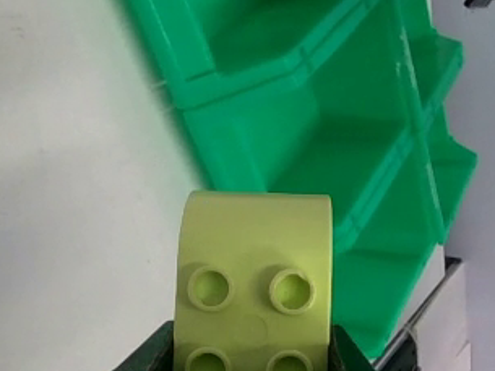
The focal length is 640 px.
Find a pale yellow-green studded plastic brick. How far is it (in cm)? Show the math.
Pixel: (253, 268)
Edges: (175, 298), (329, 304)
Size in the image = √((329 - 175)² + (304 - 298)²) = 154 px
Actual size ≈ 3.1 cm
Depth = focal length · actual size / size in the image = 640 · 3.1 / 154 = 12.9 cm
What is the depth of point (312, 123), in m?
0.525
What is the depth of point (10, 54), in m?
0.298
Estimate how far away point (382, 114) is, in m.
0.504
